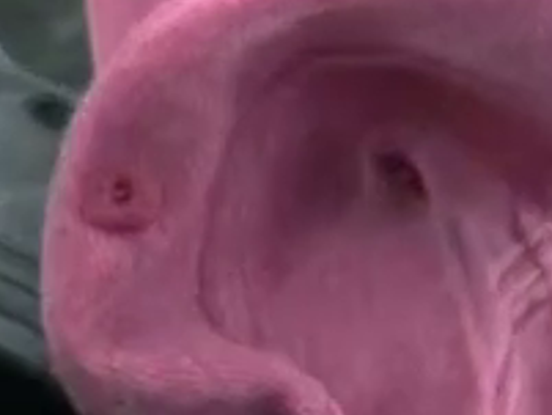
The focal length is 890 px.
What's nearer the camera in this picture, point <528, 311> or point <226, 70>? When point <528, 311> and point <226, 70> are compared by distance to the camera, the closer is point <226, 70>.
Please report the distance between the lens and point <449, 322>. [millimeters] In this image, the depth of point <449, 322> is roughly 146 millimetres.
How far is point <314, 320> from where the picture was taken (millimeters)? Point <314, 320> is at a depth of 135 millimetres.
